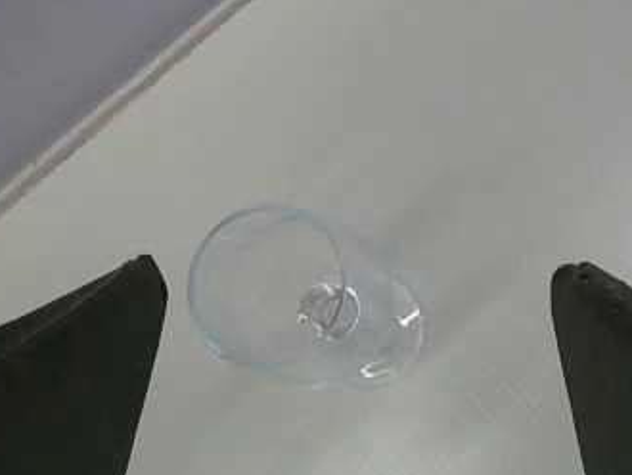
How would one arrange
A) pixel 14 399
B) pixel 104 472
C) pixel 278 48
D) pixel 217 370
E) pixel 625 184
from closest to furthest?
pixel 14 399 < pixel 104 472 < pixel 625 184 < pixel 217 370 < pixel 278 48

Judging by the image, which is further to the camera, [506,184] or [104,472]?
[506,184]

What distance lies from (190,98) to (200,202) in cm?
7.8

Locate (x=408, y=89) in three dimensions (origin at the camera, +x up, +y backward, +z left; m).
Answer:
(0.100, -0.498, -0.063)

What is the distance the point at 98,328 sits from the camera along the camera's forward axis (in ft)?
0.43

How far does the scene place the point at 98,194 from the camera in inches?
21.53

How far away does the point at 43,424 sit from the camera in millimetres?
111

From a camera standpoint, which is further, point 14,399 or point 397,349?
point 397,349

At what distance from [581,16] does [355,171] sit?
0.597 feet

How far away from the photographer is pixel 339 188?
49.7 cm

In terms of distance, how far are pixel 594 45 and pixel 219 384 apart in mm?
327

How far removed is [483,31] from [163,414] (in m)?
0.33

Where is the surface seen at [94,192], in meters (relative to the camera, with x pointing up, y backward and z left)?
(0.033, -0.548, 0.157)

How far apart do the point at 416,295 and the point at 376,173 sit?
0.09 meters

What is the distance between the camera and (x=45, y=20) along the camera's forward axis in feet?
1.55

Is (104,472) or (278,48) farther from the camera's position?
(278,48)

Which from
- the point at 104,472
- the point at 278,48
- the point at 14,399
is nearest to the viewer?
the point at 14,399

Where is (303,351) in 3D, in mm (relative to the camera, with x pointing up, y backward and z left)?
(-41, -280, 4)

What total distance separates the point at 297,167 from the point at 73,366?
395mm

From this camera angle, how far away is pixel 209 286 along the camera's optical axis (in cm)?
29.8

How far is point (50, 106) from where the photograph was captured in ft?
1.76

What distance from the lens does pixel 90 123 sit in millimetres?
561

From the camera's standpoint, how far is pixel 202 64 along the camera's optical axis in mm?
546
